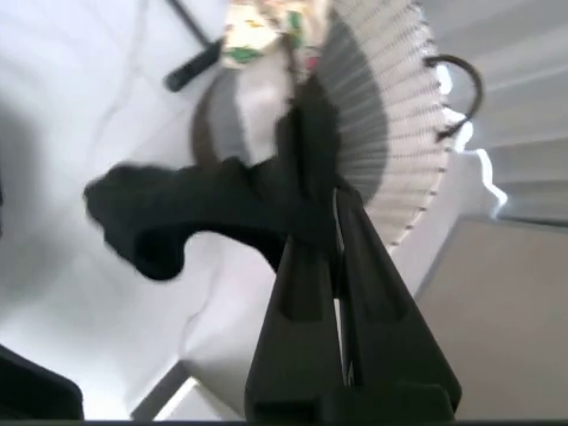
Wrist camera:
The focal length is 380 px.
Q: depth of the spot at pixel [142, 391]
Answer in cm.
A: approx. 87 cm
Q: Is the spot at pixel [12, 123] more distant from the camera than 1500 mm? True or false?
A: false
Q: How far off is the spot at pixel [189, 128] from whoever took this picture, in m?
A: approx. 0.90 m
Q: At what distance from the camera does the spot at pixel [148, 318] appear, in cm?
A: approx. 88 cm
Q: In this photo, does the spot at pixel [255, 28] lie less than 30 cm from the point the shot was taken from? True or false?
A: false
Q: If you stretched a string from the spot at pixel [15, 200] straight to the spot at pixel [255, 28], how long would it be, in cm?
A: approx. 58 cm
